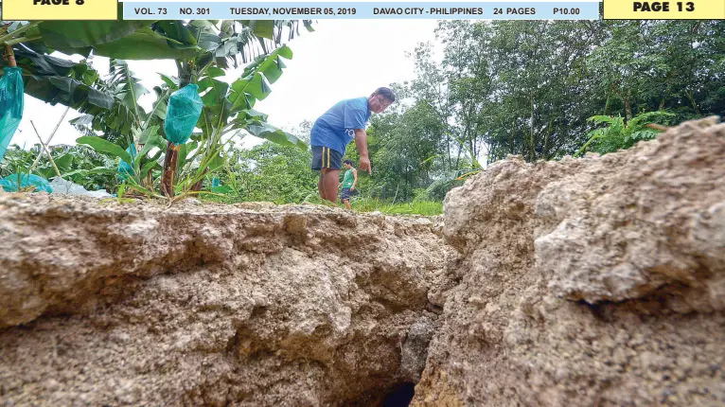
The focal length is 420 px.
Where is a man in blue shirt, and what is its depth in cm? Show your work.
Pixel: (343, 135)
Edges: (317, 187), (378, 88)
Span in the image = √((378 - 317)² + (187 - 88)²) = 116 px
Physical span ≈ 120.3 cm
Depth = focal length × physical span / span in the image = 420 × 120.3 / 116 = 435.6 cm
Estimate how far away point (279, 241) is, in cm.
209.4
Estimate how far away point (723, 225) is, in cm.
129.3
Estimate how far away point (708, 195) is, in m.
1.331
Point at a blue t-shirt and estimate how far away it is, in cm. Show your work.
Pixel: (340, 124)
Edges: (313, 146), (366, 102)
Span in the image = √((366 - 313)² + (146 - 102)²) = 69 px
Physical span ≈ 71.2 cm
Depth = focal length × physical span / span in the image = 420 × 71.2 / 69 = 433.4 cm
